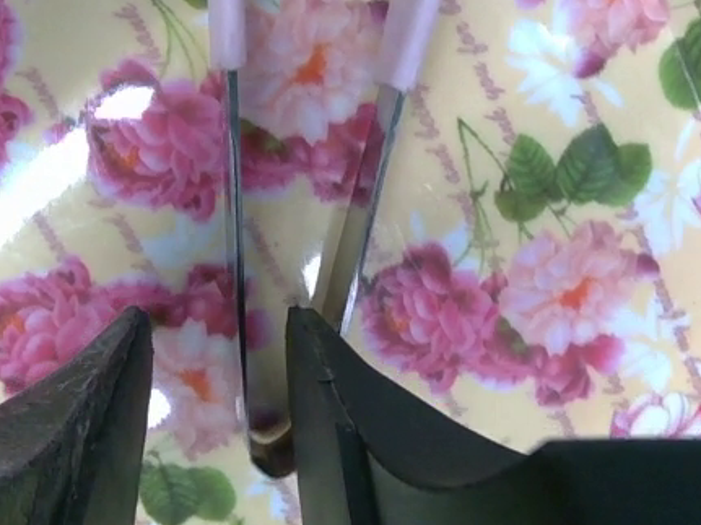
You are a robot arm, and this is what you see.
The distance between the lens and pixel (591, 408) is 18.3 centimeters.
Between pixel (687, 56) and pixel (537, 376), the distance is 7.9 centimeters.
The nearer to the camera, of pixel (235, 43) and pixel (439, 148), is pixel (235, 43).
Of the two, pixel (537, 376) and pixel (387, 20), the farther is pixel (537, 376).
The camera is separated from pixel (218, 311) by 15.3 centimeters.
